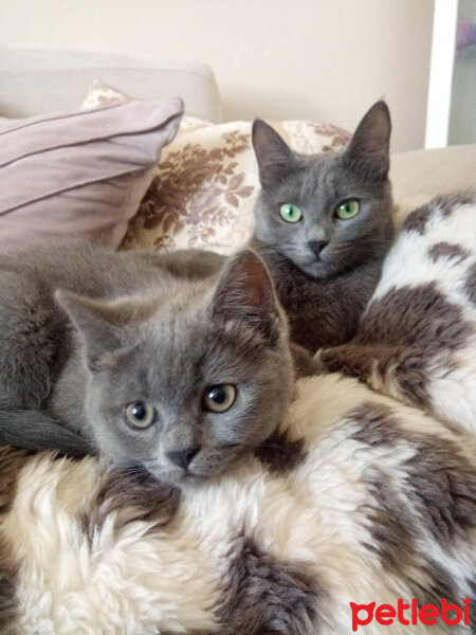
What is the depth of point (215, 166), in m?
0.470
